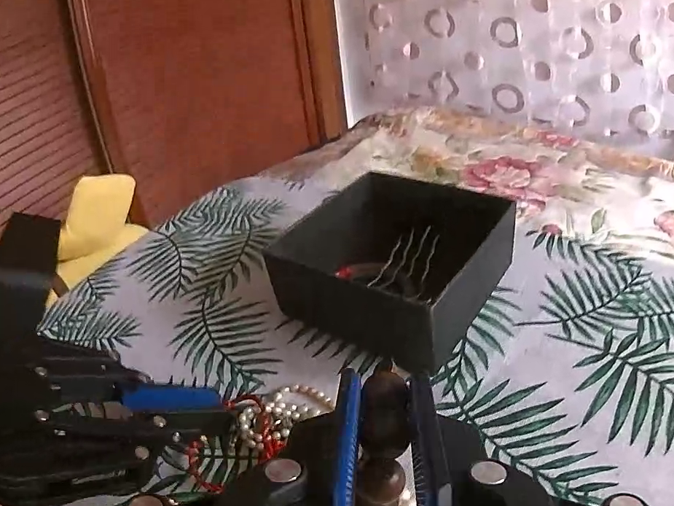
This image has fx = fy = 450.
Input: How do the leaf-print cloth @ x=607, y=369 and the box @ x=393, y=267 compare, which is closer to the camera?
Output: leaf-print cloth
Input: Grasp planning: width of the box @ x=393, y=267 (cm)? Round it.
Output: 14
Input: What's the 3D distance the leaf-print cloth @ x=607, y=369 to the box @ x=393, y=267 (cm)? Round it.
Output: 17
